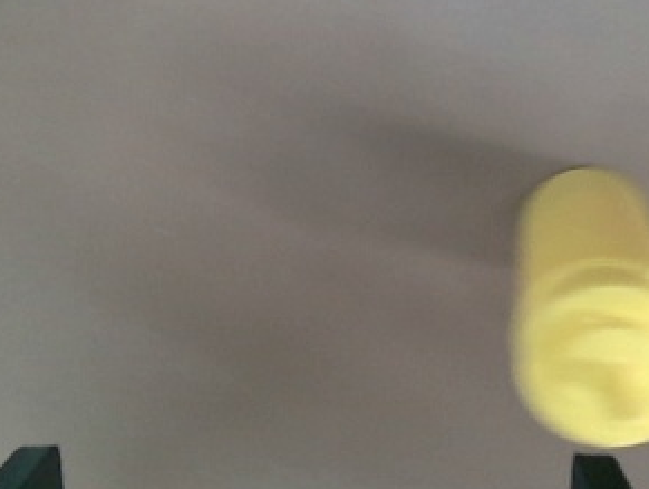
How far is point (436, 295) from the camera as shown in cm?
48.0

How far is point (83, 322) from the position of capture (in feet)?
1.769

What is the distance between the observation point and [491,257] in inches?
18.31

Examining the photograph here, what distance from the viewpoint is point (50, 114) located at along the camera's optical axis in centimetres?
49.8

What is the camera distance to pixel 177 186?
49.4cm

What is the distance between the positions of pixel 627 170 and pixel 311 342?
0.663 ft

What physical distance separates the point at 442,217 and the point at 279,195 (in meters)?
0.091

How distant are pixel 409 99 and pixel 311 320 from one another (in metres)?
0.141

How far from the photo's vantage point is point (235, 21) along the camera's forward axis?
1.489 ft

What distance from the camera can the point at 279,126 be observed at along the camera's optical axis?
468mm

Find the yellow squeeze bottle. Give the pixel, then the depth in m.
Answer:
(609, 320), 0.288 m

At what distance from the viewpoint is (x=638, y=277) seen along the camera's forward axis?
294mm

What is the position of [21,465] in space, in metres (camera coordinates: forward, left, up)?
(0.146, 0.049, -0.035)

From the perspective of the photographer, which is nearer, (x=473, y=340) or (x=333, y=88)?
(x=333, y=88)

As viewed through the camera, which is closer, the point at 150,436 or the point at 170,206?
the point at 170,206

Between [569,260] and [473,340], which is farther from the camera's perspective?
[473,340]

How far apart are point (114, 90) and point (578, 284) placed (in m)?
0.293

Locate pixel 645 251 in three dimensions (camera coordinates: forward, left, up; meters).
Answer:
(0.321, -0.122, -0.003)
